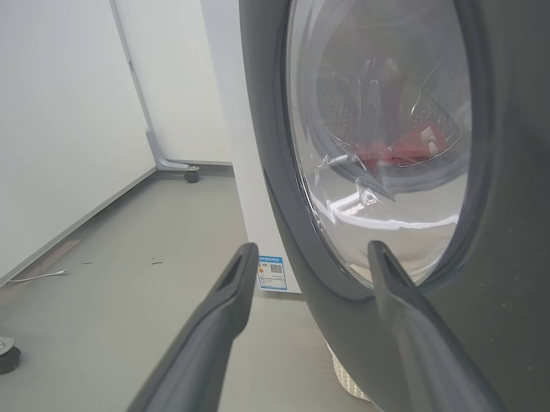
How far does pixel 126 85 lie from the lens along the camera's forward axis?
3.774ft

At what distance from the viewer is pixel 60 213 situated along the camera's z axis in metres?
0.910

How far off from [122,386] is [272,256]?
1.219 feet

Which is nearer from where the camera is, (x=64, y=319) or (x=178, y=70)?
(x=64, y=319)

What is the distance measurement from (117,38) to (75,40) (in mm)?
194

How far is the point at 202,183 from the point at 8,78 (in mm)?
684

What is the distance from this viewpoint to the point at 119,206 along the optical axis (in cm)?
119.0

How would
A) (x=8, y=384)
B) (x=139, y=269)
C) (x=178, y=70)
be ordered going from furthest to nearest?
1. (x=178, y=70)
2. (x=139, y=269)
3. (x=8, y=384)

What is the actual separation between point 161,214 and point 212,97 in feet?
1.597

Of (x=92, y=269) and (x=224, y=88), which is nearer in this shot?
(x=224, y=88)

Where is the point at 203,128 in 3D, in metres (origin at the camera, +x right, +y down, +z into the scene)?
(-0.293, -0.319, 1.215)

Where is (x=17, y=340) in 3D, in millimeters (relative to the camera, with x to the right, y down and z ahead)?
(-586, 308, 661)

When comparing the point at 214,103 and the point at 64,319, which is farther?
the point at 214,103

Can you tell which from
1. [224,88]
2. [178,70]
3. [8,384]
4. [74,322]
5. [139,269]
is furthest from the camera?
[178,70]

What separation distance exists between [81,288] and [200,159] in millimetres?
687

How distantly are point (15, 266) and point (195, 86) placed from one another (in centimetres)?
80.8

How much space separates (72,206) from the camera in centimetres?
94.8

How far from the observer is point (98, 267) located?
0.866m

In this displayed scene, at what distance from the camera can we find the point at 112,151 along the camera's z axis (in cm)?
109.9

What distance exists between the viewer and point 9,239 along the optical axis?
771mm

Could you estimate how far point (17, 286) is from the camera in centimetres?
84.0

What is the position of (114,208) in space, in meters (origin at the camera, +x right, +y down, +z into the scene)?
(-0.630, 0.014, 1.177)

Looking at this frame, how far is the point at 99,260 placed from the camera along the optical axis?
2.936 feet
